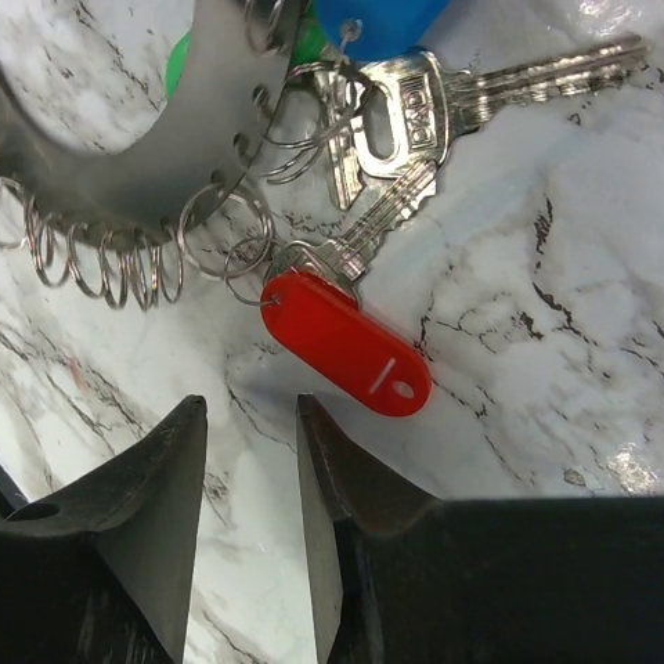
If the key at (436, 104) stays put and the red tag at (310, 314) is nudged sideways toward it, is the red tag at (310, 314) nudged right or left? right
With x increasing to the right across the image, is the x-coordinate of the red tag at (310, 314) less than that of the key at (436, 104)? yes
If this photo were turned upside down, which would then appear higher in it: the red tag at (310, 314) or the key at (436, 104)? the red tag
